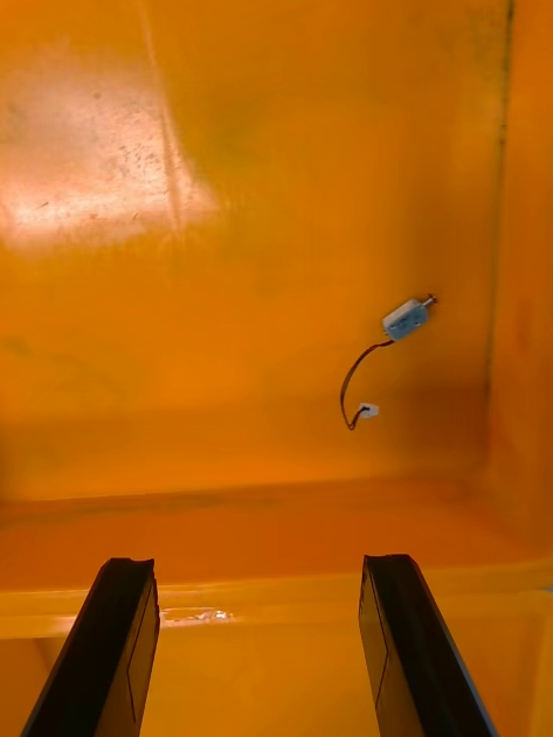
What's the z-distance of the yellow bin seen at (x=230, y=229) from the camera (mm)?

219 mm

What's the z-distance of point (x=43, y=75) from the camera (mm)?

195 mm

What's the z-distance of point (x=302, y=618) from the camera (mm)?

221 mm

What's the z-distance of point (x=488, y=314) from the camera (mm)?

231 mm

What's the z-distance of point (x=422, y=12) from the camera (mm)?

187 mm

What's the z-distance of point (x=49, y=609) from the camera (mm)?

222 mm

